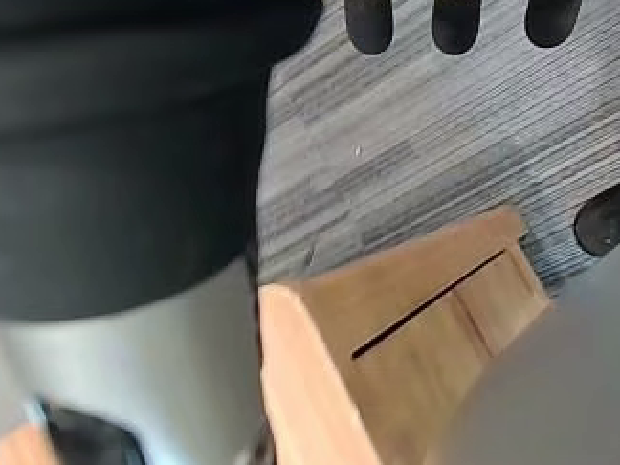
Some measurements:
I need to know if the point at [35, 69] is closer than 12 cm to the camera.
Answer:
Yep
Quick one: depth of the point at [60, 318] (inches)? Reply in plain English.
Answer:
The estimated depth of the point at [60, 318] from the camera is 2.7 in.
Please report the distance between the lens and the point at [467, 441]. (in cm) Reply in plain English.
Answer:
The z-distance from the camera to the point at [467, 441] is 10.8 cm.
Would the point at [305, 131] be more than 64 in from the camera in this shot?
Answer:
Nope
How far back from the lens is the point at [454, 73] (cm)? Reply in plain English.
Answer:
From where the picture was taken, the point at [454, 73] is about 65.6 cm away.
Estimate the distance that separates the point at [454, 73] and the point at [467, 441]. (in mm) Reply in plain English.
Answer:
The estimated distance from the point at [467, 441] to the point at [454, 73] is 609 mm.
